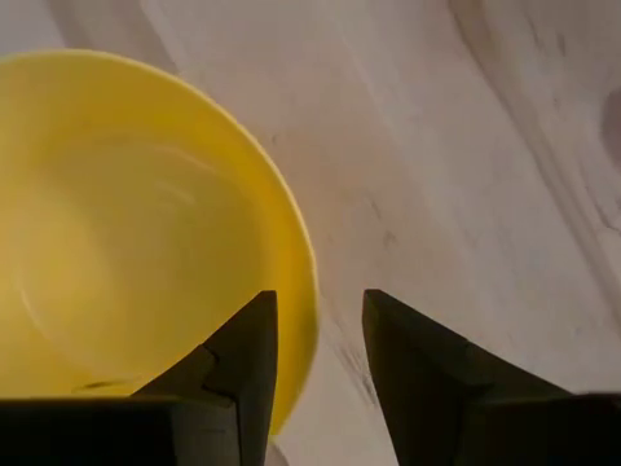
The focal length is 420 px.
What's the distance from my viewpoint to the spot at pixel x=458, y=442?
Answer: Estimated at 0.062 metres.
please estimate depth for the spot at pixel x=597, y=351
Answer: Its depth is about 0.149 metres.
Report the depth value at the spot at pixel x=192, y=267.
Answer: Around 0.140 metres.
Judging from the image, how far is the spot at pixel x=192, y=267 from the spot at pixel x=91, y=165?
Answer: Roughly 0.046 metres.
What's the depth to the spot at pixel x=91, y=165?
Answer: 0.131 metres, roughly.
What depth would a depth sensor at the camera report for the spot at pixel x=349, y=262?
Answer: 0.145 metres or so.
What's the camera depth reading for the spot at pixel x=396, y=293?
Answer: Its depth is about 0.146 metres.
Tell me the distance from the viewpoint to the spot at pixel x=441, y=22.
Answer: Roughly 0.133 metres.
